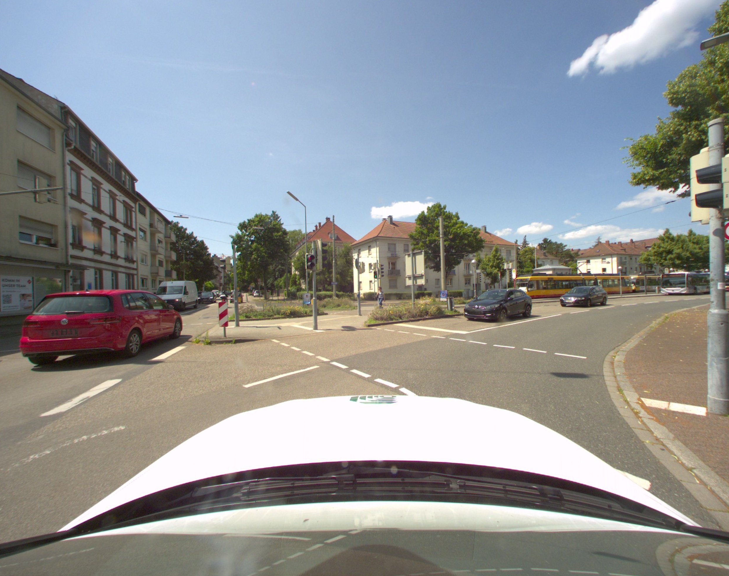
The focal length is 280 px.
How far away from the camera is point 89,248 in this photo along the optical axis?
21.6 metres

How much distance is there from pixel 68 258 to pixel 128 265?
11030 mm

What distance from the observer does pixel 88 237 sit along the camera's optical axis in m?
21.6

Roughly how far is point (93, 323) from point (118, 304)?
1.67 feet

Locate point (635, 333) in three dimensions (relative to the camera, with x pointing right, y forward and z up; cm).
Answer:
(861, 890, -141)

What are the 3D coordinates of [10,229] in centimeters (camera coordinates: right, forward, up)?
(-1823, 1500, 300)

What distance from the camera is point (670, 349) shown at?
19.9 feet

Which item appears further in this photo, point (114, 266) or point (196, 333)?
point (114, 266)

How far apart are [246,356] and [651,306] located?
26.0m

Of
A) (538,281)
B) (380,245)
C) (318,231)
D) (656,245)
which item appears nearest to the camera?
(538,281)

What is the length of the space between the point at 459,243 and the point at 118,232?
115 ft

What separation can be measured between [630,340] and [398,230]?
4332cm

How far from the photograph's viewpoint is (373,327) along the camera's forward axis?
35.9 feet

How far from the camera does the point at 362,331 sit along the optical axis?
1020 centimetres

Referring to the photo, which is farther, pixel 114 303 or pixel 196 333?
pixel 196 333

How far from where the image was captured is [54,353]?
536 centimetres

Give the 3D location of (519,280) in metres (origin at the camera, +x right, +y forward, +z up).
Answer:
(20.55, 37.26, 1.07)

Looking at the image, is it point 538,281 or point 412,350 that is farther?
point 538,281

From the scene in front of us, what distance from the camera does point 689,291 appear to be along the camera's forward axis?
118ft

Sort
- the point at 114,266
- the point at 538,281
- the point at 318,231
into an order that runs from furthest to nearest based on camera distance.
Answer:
the point at 318,231
the point at 538,281
the point at 114,266

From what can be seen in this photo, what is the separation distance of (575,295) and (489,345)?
18.0 m

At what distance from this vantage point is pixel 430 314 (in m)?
14.3

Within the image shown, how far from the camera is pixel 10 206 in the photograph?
49.3 feet
